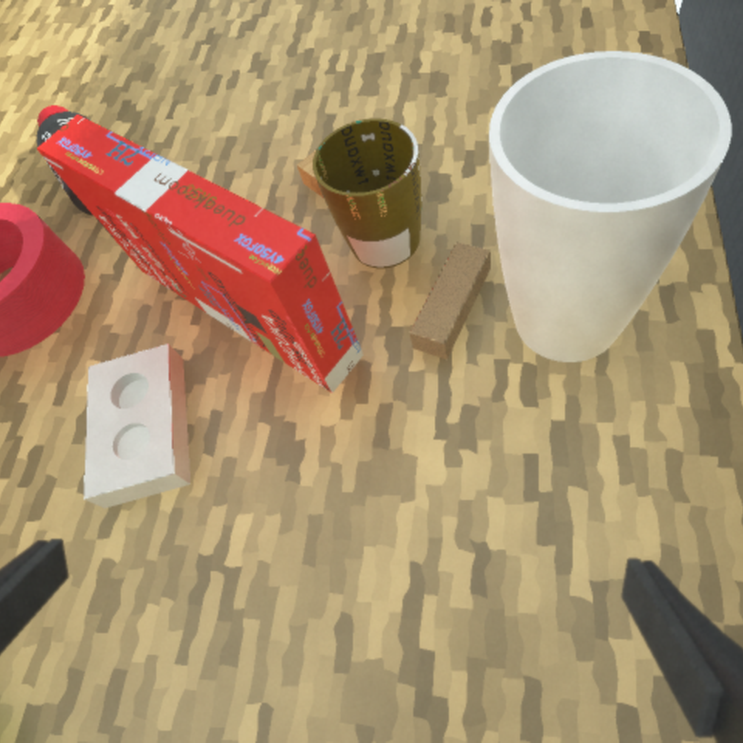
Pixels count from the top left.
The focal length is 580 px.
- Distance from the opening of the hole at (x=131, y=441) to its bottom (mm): 5
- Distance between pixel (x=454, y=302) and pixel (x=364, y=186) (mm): 116
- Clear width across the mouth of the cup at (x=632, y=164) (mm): 87
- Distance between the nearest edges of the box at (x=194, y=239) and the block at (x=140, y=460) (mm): 36
